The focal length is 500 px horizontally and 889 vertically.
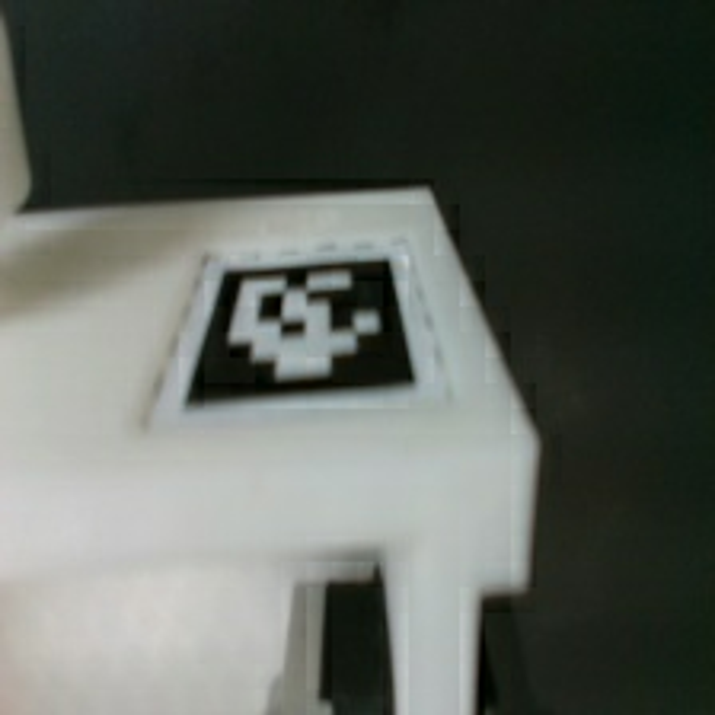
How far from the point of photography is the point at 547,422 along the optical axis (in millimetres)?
150

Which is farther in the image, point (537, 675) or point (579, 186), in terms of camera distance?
point (537, 675)

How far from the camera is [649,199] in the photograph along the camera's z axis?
5.38 inches

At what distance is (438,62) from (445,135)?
0.034 ft

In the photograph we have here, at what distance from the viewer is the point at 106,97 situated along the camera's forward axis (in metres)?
0.124

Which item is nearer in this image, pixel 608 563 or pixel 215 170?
pixel 215 170

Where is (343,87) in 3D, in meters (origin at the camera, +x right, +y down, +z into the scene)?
(-0.005, -0.037, 0.126)

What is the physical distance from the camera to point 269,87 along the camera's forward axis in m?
0.125

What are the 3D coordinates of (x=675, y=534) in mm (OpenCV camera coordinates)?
(100, 33, 162)

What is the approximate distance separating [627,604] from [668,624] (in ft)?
0.053

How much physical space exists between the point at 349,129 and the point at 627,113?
0.072 metres

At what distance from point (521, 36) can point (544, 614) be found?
0.103m

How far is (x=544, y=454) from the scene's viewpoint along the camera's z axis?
153 mm

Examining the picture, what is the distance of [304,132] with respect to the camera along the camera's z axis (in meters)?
0.128

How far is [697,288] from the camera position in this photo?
0.143 metres

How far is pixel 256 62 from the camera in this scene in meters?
0.124

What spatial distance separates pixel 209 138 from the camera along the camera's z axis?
0.128 metres

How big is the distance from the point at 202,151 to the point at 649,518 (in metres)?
0.147

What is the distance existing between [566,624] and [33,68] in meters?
0.178

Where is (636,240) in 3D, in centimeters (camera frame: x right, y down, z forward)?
(7.5, -1.7, 13.9)

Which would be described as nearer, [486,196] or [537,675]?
[486,196]
